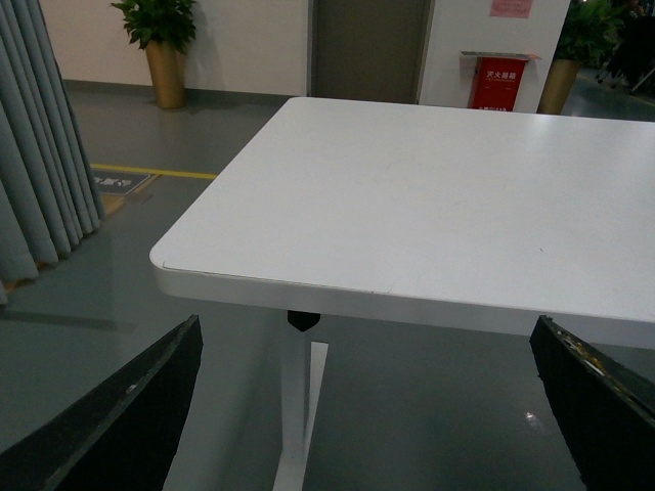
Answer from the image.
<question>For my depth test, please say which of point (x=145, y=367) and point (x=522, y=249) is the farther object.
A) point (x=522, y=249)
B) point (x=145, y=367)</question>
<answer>A</answer>
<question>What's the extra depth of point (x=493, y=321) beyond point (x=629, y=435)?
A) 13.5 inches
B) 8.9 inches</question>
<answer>B</answer>
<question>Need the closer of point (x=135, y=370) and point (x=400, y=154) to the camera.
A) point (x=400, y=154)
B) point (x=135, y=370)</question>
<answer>B</answer>
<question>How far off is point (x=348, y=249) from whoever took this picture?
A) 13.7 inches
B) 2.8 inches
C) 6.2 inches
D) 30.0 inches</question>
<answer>A</answer>
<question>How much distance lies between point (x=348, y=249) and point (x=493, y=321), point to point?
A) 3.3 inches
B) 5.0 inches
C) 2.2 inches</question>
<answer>B</answer>
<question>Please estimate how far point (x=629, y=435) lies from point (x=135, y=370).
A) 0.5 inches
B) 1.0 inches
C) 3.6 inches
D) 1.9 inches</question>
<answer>C</answer>
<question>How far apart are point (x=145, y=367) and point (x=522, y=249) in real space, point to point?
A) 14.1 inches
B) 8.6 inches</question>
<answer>A</answer>
